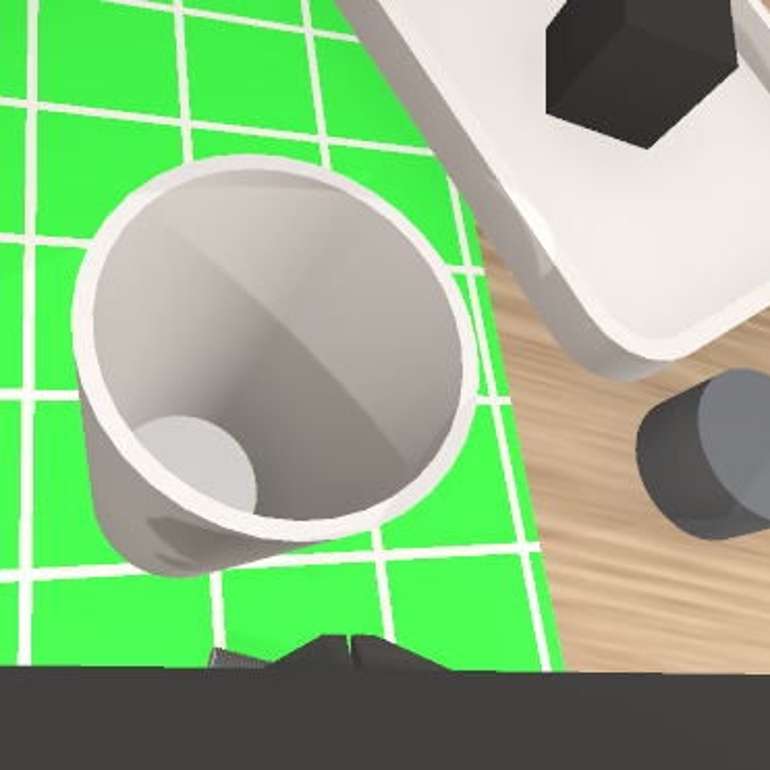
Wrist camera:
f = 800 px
For the fingertips to meet the cylinder, what sideways, vertical and forward/back shift is required? Tell me briefly.
Answer:
Estimate: 12.1 cm right, 2.4 cm up and 8.5 cm forward.
Estimate how far the cube located at (636, 63) sits to the left or right of the gripper tips. Tell me briefly.
Answer:
For the cube located at (636, 63): 10.8 cm right.
What's the forward offset of the cube located at (636, 63) from the fingertips along the tool axis? Tell me briefly.
Answer:
It's 13.7 cm.
